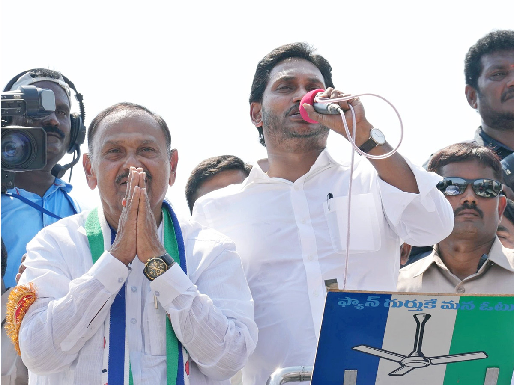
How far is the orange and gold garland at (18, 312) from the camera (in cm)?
580.5
